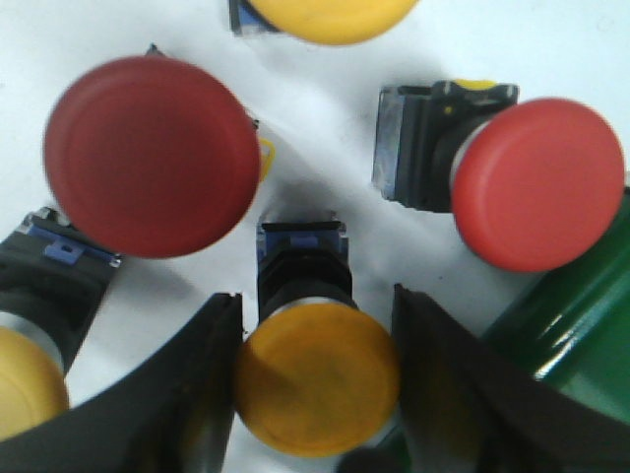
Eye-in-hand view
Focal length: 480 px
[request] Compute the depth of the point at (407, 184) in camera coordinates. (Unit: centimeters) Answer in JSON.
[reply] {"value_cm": 14.2}
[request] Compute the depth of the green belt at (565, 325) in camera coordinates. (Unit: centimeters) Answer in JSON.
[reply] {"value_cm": 12.4}
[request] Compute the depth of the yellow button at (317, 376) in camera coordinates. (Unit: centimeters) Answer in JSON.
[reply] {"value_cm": 10.1}
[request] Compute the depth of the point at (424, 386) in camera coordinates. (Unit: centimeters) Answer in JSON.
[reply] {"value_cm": 10.0}
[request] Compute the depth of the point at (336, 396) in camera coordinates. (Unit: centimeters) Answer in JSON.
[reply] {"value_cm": 10.2}
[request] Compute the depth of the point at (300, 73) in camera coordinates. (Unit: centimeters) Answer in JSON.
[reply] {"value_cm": 15.9}
